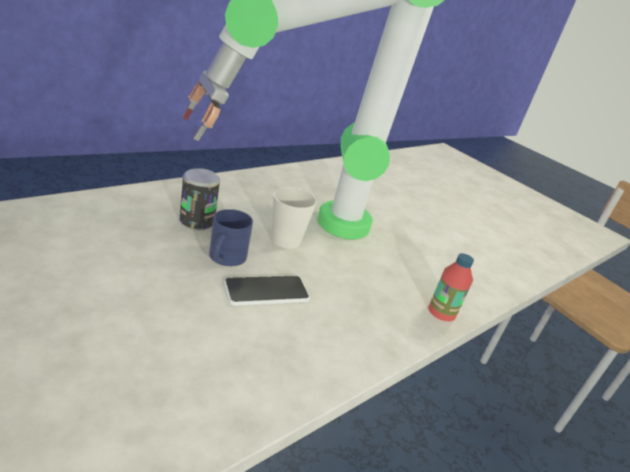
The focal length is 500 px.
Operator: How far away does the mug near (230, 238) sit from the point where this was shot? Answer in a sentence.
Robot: Relative to the camera, the mug near (230, 238) sits at a depth of 92.8 centimeters.
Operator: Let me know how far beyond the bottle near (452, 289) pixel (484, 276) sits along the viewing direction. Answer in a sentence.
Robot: Relative to the bottle near (452, 289), pixel (484, 276) is further back by 21.0 centimeters.
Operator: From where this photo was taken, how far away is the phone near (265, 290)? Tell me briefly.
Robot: The camera depth at the phone near (265, 290) is 90.8 centimeters.
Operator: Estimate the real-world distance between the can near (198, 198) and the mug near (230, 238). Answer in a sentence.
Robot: The vector from the can near (198, 198) to the mug near (230, 238) has a length of 13.1 centimeters.
